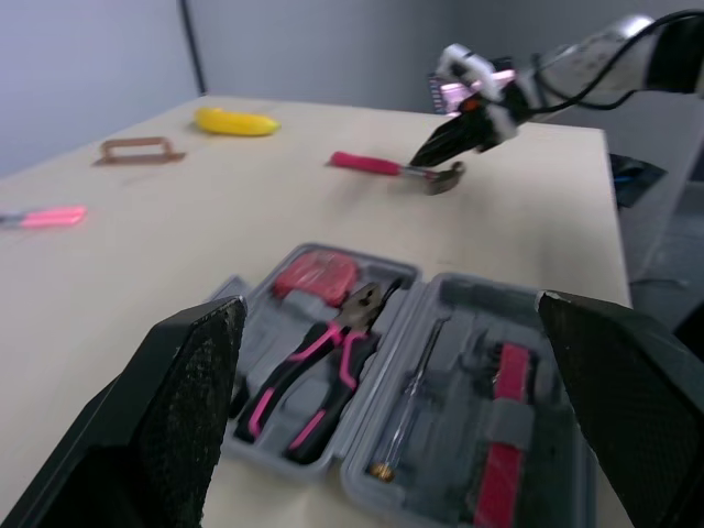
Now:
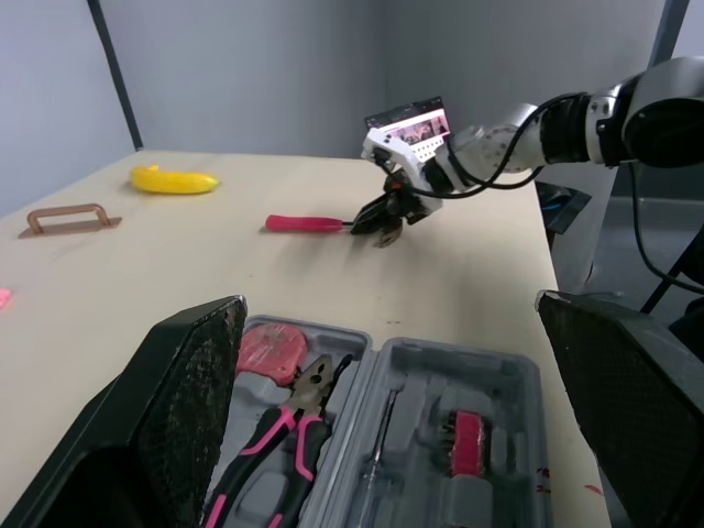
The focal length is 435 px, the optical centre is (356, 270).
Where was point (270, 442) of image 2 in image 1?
[316, 352]
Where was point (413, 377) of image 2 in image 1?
[460, 311]
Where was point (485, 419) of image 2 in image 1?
[532, 353]
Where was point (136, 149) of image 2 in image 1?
[202, 93]
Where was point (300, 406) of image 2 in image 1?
[347, 324]
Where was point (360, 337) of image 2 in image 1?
[410, 269]
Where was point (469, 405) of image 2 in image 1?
[516, 339]
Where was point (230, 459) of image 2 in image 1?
[278, 362]
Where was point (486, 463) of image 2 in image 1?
[530, 391]
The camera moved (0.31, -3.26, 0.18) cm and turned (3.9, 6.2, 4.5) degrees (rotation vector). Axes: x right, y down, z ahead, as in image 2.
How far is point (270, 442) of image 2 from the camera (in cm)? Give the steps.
Same point in image 1: (316, 352)
Lens distortion: small
With the camera's turn undone = (316, 352) rotated by (-3.9, -6.2, -4.5) degrees = (275, 390)
Disparity in y = 390 − 442 = -52 px
Pixels from centre = 390 − 270 = 120 px
Depth = (focal length × move down − pixels from centre × move ahead) ÷ disparity = (435 × (-3.26) − 120 × 0.18) ÷ (-52) = (-1418.1 − 21.6) ÷ (-52) = -1439.7 ÷ (-52) = 27.7 cm
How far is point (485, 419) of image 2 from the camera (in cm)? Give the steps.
Same point in image 1: (532, 353)
Lens distortion: small
With the camera's turn undone = (532, 353) rotated by (-3.9, -6.2, -4.5) degrees = (488, 368)
Disparity in y = 368 − 419 = -51 px
Pixels from centre = 368 − 270 = 98 px
Depth = (focal length × move down − pixels from centre × move ahead) ÷ disparity = (435 × (-3.26) − 98 × 0.18) ÷ (-51) = (-1418.1 − 17.64) ÷ (-51) = -1435.74 ÷ (-51) = 28.2 cm
